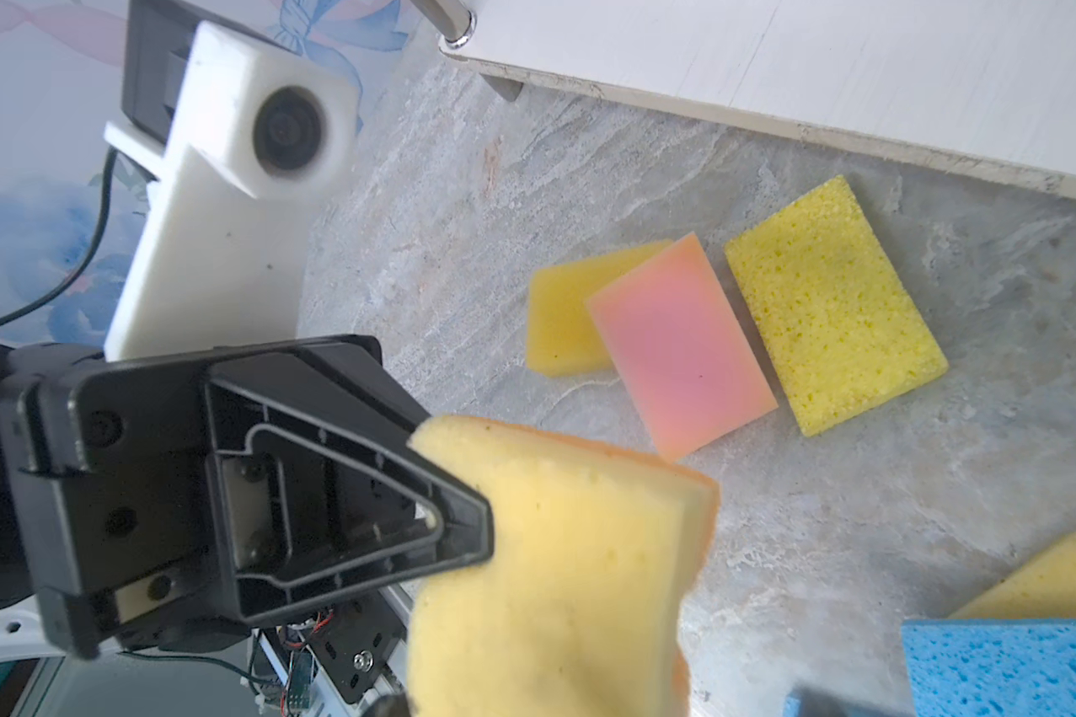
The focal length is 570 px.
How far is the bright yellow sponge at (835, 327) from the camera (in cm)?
31.8
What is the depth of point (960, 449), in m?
0.283
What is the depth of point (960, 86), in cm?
25.6
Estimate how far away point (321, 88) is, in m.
0.146
